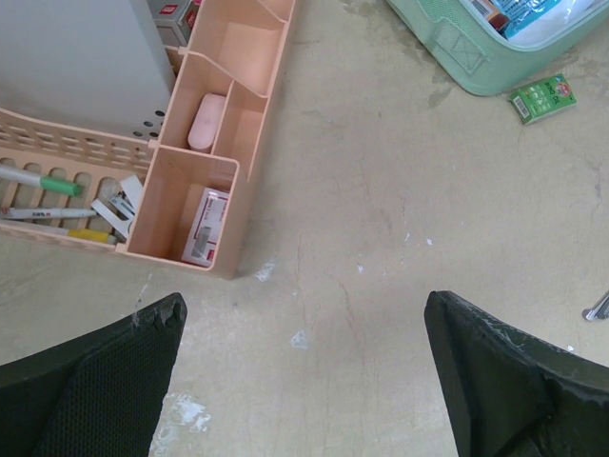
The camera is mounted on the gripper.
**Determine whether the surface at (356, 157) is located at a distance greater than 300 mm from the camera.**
yes

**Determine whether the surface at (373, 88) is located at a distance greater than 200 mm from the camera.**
yes

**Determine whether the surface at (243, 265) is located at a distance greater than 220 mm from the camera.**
yes

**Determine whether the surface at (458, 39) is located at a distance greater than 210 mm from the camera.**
yes

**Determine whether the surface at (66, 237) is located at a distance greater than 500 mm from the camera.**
no

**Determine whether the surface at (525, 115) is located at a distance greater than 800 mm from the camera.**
no

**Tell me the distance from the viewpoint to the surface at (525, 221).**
386 mm

